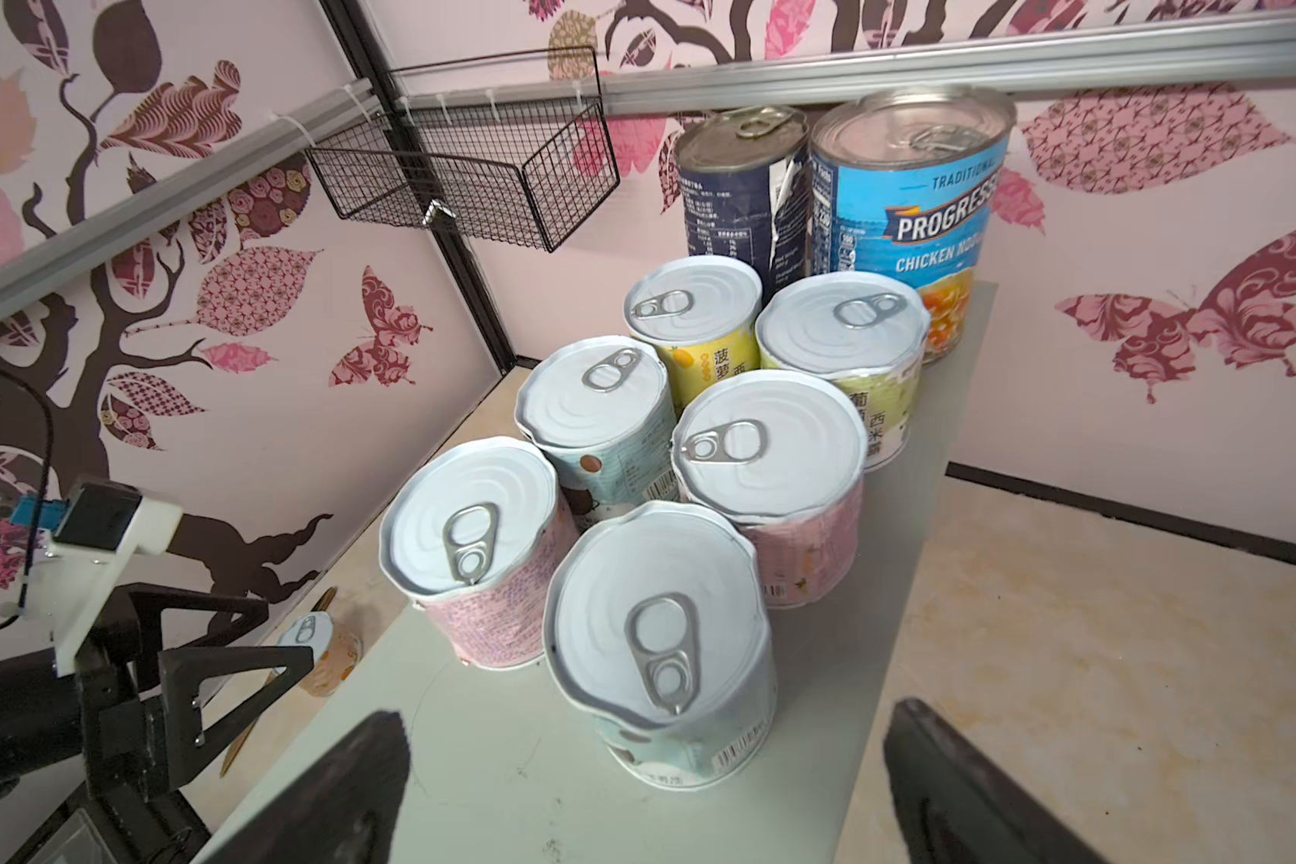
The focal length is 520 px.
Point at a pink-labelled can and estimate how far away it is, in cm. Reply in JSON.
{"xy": [769, 442], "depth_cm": 20.2}
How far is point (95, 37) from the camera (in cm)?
49.7
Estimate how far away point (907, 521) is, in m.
0.233
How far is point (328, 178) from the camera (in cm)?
68.3
